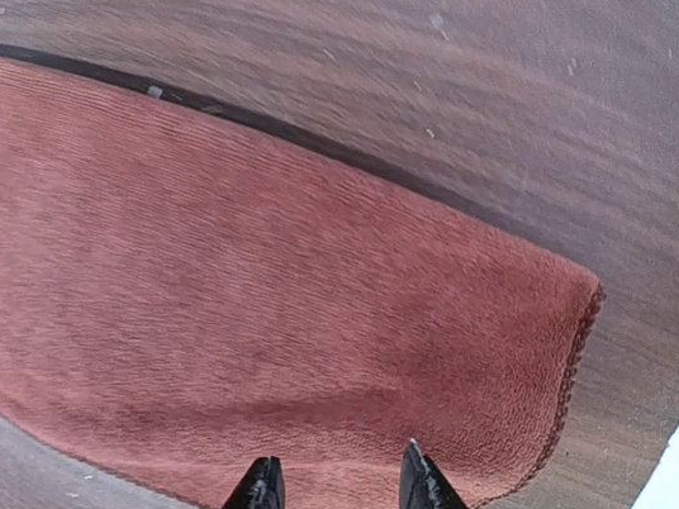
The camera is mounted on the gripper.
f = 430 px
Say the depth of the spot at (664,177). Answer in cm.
13.1 cm
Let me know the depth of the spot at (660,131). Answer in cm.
13.0 cm
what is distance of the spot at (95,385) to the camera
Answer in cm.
14.5 cm
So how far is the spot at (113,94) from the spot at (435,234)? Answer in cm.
12.5 cm
